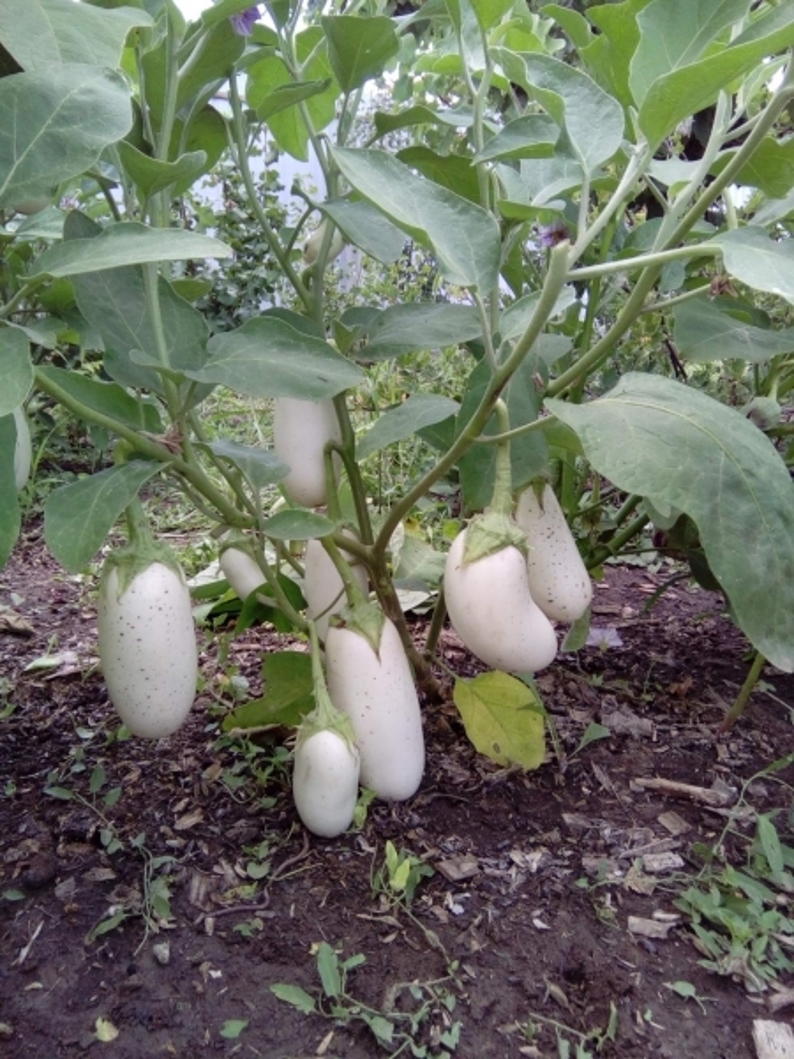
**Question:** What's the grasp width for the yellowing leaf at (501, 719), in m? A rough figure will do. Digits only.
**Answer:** 0.07

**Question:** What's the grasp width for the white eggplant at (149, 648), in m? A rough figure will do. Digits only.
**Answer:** 0.07

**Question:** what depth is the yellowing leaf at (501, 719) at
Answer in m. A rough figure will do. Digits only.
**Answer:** 1.15

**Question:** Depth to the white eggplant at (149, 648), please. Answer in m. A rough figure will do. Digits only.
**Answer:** 0.96

